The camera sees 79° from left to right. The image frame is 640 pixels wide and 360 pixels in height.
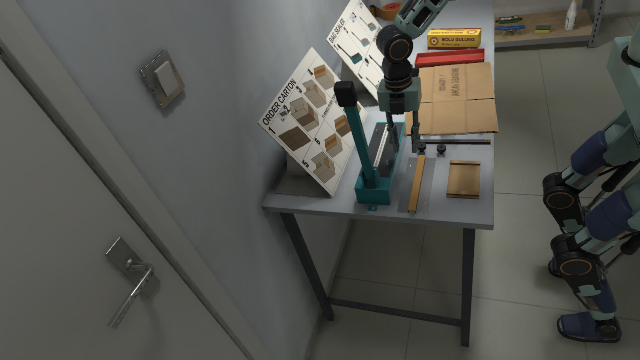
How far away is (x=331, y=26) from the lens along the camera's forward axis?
5.395ft

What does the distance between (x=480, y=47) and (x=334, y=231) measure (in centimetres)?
98.9

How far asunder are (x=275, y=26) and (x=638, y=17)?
307.5 cm

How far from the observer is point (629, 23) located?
283.0cm

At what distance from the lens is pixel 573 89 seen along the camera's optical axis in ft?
7.96

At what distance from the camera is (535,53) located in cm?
282.5

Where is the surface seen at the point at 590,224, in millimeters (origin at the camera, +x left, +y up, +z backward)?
(-730, -120, -1049)

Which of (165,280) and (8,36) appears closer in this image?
(8,36)

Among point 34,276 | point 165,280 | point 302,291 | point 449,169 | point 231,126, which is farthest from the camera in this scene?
point 302,291

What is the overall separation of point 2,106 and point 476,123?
113.6 centimetres

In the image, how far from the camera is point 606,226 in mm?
1005

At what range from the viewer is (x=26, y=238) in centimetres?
56.3

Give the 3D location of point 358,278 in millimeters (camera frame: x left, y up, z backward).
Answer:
(-177, -453, -1787)

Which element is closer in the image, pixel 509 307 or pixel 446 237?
pixel 509 307

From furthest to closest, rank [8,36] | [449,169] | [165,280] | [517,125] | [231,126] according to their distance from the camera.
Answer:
1. [517,125]
2. [449,169]
3. [231,126]
4. [165,280]
5. [8,36]

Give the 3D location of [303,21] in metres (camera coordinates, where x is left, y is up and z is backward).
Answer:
(0.059, 0.565, -1.386)

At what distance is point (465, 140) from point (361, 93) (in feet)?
1.60

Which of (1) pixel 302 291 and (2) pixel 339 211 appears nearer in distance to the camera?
(2) pixel 339 211

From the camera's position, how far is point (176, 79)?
2.644 ft

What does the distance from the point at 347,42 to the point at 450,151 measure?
0.55m

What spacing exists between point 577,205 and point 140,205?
1324 millimetres

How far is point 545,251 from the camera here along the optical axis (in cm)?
167.3

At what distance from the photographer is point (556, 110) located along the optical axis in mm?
2320
